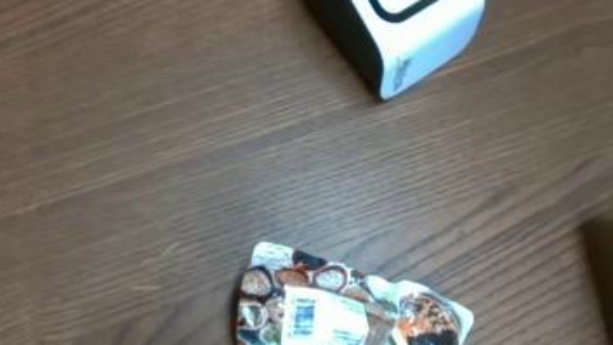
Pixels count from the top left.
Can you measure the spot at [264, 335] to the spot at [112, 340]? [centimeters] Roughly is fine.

9 cm

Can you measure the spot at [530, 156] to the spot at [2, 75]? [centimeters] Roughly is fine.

38 cm

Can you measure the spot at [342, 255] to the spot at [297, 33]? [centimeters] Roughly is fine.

17 cm

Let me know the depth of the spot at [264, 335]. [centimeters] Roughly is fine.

34 cm

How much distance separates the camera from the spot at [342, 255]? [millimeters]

371 mm

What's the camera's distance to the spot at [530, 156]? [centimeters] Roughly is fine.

41 cm

